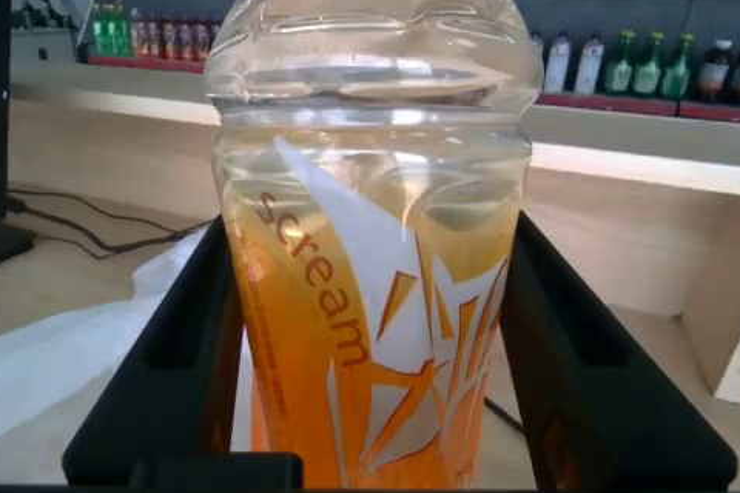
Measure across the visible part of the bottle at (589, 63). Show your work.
Actual size ≈ 20.1 cm
Opposite edges: (583, 93), (597, 33)
Size in the image = sqrt((597 - 583)^2 + (93 - 33)^2) = 62 px
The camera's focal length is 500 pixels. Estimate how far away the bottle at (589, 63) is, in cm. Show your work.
Depth = focal length * actual size / size in the image = 500 * 20.1 / 62 = 162.1 cm
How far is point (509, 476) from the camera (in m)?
0.284
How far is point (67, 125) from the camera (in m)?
0.611
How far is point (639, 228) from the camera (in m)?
0.398
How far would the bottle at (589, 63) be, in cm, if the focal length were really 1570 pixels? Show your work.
Depth = focal length * actual size / size in the image = 1570 * 20.1 / 62 = 509.0 cm
